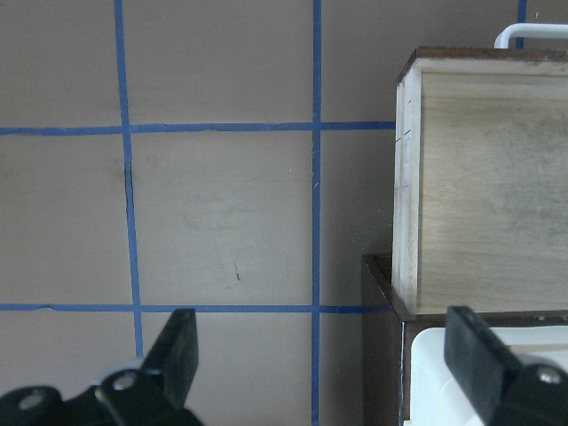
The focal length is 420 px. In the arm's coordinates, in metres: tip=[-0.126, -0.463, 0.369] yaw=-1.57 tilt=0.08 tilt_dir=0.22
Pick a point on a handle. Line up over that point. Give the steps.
Handle: at (517, 30)
Where the gripper would land: (311, 204)
Offset right in the image ≈ 0.182 m
Offset up in the image ≈ 0.168 m
Image right, in the arm's axes = (cos(yaw), sin(yaw)) = (cos(-1.57), sin(-1.57)) = (0.001, -1.000)
Image up, in the arm's axes = (-sin(yaw), cos(yaw)) = (1.000, 0.001)
Move = offset right × image right + offset up × image up = 0.182 × (0.001, -1.000) + 0.168 × (1.000, 0.001) = (0.168, -0.182) m
Goal = tip + move = (-0.126, -0.463) + (0.168, -0.182) = (0.042, -0.645) m
Distance to move = √(0.168² + (-0.182)²) = 0.248 m
Lined up to begin with (within 0.02 m)? 0.248 ≥ 0.02, so no
